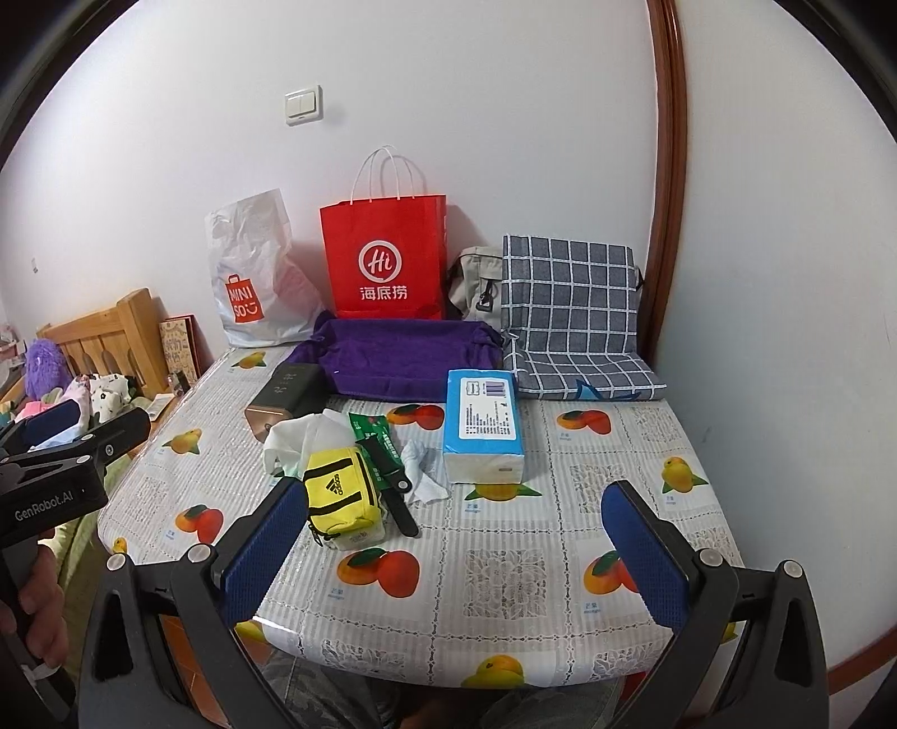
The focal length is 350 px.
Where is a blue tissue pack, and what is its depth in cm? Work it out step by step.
Pixel: (484, 425)
Opposite edges: (444, 427), (521, 427)
Span in the image = 521 - 444 = 77 px
True span ≈ 8.9 cm
Distance = focal length * true span / span in the image = 350 * 8.9 / 77 = 40.5 cm
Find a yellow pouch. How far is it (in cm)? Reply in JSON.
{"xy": [342, 497], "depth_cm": 32.5}
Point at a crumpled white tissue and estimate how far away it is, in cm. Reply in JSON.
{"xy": [417, 474], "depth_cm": 39.5}
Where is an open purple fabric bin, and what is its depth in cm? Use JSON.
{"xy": [400, 362], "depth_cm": 60.4}
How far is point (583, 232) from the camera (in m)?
0.681
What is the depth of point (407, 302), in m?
0.665
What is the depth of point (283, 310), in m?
0.611
